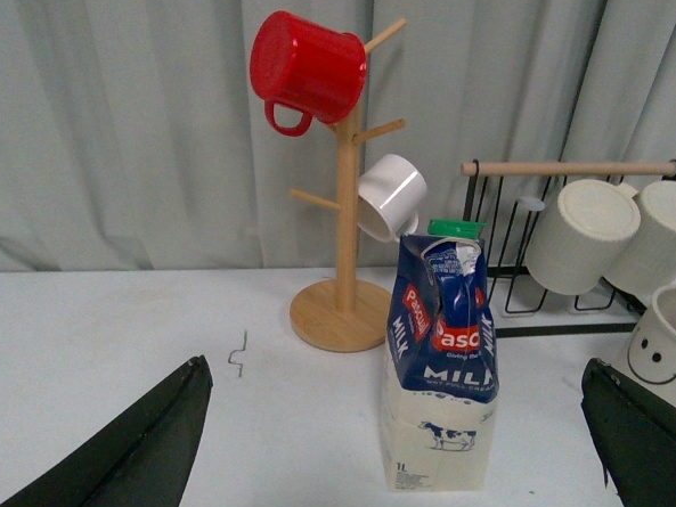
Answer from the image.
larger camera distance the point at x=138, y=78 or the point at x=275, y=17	The point at x=138, y=78.
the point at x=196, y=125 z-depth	48.6 cm.
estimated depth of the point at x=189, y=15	42.9 cm.
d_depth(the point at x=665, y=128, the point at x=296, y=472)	15.9 cm.
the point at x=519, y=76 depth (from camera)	47.9 cm.
